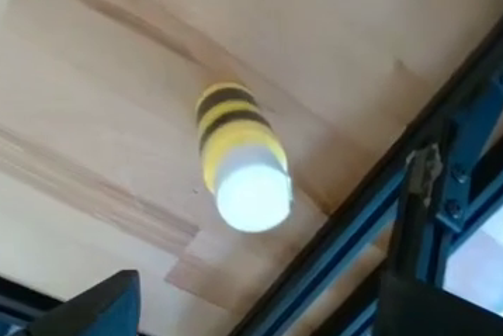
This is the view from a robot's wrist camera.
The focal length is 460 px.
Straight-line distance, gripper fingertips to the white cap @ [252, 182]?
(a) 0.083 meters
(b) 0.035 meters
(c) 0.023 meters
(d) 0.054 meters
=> d
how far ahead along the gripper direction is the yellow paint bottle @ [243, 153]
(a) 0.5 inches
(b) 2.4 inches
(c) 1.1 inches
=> b
